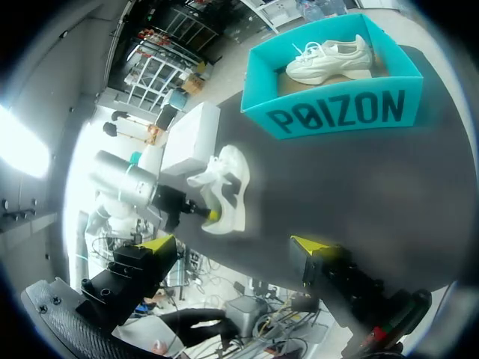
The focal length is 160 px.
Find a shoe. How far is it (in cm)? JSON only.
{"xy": [223, 182], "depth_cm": 44.8}
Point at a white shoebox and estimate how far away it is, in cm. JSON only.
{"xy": [191, 137], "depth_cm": 62.4}
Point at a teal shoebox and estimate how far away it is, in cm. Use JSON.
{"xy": [337, 104], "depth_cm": 22.6}
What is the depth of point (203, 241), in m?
0.593
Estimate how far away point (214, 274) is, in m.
1.548
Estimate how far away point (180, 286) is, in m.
1.780
